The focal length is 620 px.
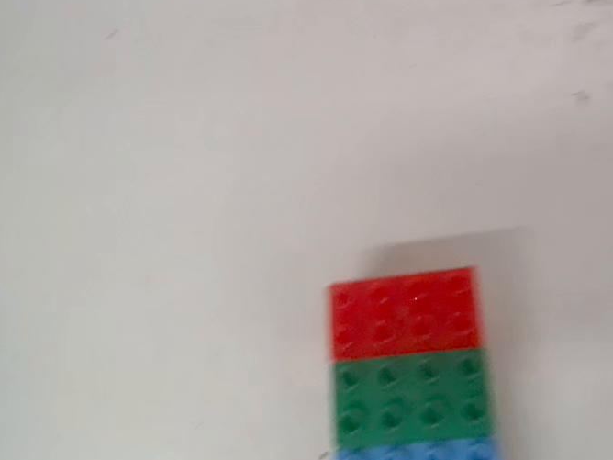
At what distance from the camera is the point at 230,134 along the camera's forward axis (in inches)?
13.97

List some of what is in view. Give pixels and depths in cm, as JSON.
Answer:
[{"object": "outer lego slab", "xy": [415, 408], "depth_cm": 23.7}]

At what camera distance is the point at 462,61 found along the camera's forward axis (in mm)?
342

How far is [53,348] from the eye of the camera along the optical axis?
327 mm

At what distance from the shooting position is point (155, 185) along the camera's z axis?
352mm

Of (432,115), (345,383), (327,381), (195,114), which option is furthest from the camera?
(195,114)

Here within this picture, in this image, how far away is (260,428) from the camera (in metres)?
0.289

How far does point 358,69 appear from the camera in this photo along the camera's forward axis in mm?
354

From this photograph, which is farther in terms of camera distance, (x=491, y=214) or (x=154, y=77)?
(x=154, y=77)

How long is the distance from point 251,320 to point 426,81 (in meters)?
0.155

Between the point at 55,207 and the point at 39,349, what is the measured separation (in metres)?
0.074

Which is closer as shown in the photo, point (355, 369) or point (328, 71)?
point (355, 369)

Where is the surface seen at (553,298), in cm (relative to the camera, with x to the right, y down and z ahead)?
(11.8, 3.0, 27.9)

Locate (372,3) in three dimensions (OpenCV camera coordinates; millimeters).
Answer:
(42, -127, 370)

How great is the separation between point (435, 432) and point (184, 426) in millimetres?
124

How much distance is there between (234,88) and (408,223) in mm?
131

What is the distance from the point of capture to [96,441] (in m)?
0.304

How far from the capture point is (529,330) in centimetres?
27.6
